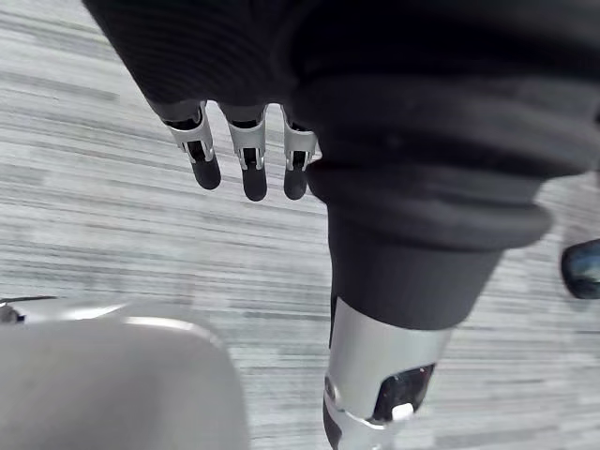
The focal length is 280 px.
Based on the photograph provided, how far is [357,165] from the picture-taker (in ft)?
0.188

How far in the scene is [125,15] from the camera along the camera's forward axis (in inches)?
2.30

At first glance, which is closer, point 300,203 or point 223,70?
point 223,70

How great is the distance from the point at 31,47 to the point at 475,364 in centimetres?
118.3

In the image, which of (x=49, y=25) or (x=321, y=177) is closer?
(x=321, y=177)

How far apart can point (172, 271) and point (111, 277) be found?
0.097m

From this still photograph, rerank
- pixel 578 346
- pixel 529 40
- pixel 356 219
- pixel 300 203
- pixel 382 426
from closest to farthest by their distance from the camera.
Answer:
1. pixel 529 40
2. pixel 356 219
3. pixel 382 426
4. pixel 300 203
5. pixel 578 346

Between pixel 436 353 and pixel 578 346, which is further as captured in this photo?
pixel 578 346

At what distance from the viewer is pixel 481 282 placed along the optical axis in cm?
6.6

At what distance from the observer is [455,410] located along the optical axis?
0.679 metres

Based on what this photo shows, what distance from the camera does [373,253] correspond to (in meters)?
0.056

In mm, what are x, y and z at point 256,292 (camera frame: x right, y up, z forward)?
(-104, -118, 570)

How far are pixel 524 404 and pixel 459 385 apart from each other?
23.8 centimetres

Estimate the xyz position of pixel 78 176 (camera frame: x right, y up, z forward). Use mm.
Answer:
(-408, 101, 503)

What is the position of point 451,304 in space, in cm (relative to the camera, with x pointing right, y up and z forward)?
(3.2, -1.6, 6.4)

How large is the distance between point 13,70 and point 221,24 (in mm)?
722

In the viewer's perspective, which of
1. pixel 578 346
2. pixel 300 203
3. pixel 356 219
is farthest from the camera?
pixel 578 346

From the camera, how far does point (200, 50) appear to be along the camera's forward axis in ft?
0.216

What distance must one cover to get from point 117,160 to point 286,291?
0.406 m

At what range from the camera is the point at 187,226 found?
548mm

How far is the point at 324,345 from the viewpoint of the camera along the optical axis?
1.962 feet

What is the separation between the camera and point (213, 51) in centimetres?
6.5

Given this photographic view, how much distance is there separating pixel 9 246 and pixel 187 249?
0.877ft
